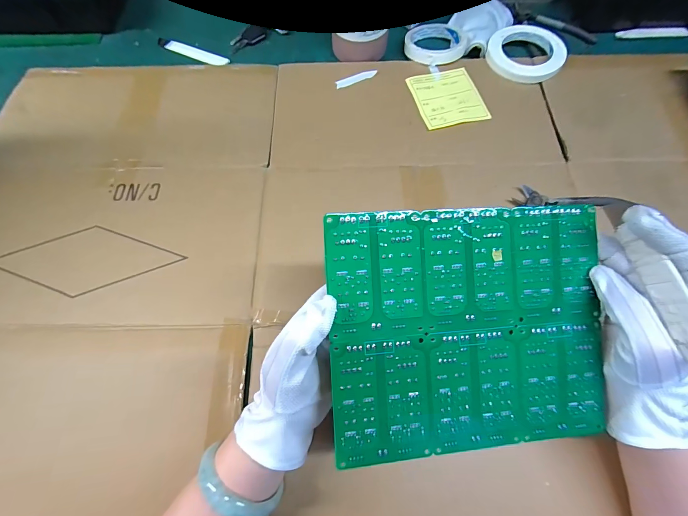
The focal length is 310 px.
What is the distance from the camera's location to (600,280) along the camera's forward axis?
229 millimetres

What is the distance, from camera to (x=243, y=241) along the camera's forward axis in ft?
1.224

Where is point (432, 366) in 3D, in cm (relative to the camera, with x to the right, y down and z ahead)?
(6.4, 7.8, 22.5)

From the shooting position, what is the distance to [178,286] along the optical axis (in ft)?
1.145

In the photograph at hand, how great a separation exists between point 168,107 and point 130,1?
28.9 cm

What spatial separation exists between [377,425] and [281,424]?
68mm

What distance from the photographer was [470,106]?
443 millimetres

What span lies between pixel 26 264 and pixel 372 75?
51.1 cm

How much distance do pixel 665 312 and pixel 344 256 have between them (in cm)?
21.6

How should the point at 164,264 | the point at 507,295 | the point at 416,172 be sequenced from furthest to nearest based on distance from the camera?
1. the point at 416,172
2. the point at 164,264
3. the point at 507,295

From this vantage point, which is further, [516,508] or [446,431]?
[516,508]

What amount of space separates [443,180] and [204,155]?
32.0 centimetres

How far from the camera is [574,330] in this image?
237mm

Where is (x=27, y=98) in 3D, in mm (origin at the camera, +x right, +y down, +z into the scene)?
(-465, -235, 458)

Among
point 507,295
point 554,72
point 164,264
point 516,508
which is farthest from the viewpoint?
point 554,72

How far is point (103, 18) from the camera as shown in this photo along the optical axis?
0.535m

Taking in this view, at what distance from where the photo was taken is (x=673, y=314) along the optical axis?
0.203 m

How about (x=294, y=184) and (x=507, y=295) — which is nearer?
(x=507, y=295)

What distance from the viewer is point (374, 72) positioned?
47.3cm

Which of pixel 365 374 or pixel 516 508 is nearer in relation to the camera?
pixel 365 374

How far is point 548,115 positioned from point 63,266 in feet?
2.150

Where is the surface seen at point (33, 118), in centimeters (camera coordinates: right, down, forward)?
(-43.7, -19.6, 44.0)

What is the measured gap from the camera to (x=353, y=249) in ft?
0.713
